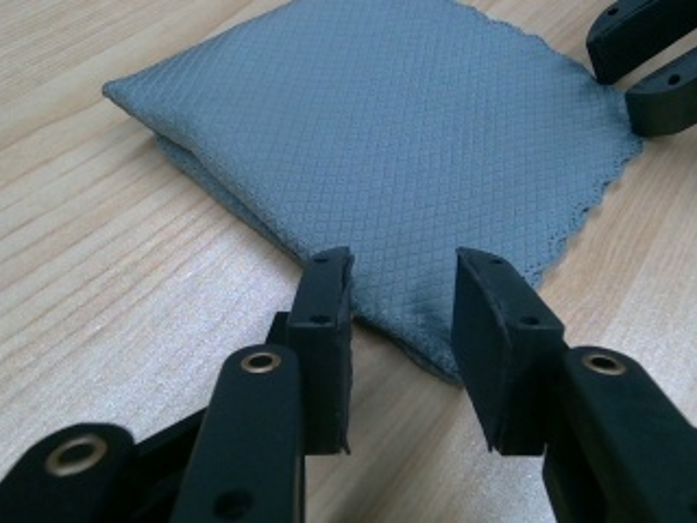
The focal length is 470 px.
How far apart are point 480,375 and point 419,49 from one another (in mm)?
126

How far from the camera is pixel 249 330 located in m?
0.111

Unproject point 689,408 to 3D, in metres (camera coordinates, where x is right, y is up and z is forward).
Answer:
(0.078, -0.034, 0.106)

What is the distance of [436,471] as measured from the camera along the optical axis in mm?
97

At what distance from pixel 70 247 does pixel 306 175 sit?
63mm

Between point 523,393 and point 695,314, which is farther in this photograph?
point 695,314

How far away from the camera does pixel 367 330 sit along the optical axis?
4.40 inches

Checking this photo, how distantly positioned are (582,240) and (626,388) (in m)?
0.079

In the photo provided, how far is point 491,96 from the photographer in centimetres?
15.4

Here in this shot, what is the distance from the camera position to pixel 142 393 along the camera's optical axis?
0.336ft

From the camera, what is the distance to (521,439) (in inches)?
2.80

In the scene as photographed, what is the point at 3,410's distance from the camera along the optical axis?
9.9 cm

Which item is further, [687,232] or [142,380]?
[687,232]

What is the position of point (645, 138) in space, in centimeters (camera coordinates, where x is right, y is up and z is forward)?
(9.7, 4.0, 15.1)

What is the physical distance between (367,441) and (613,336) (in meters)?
0.066

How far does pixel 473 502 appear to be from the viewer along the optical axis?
9.4 cm

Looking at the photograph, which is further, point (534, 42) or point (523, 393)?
point (534, 42)

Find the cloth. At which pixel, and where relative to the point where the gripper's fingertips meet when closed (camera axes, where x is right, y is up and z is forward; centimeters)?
(386,131), offset (0.0, 4.7, 3.0)
